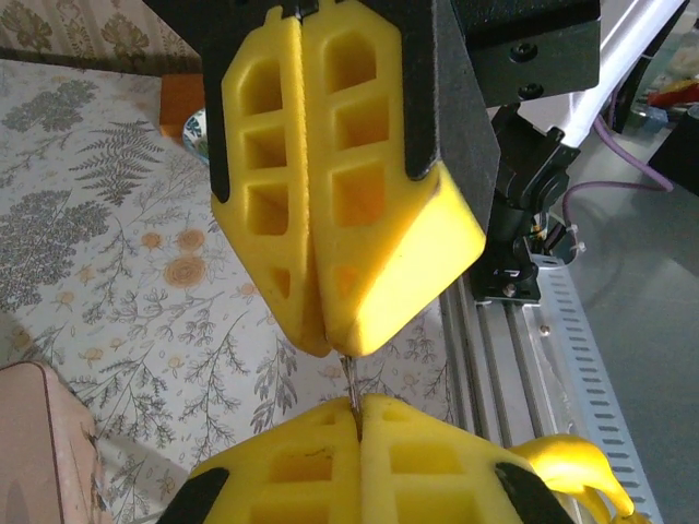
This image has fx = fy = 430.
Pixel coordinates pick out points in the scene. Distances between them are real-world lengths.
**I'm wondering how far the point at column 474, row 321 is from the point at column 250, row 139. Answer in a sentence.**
It comes to 14.6 inches.

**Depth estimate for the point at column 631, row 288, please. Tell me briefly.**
Looks like 18.5 inches.

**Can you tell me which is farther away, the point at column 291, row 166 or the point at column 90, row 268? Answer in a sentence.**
My answer is the point at column 90, row 268.

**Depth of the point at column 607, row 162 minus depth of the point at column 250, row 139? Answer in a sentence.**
The point at column 607, row 162 sits 20.8 inches further back.

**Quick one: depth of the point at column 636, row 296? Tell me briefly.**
Estimated at 18.2 inches.

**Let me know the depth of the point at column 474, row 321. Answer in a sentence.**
It's 16.5 inches away.

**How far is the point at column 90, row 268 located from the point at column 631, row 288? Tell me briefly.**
Around 22.4 inches, point to point.

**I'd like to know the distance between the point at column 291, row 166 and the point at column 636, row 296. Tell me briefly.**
Best guess: 19.8 inches.

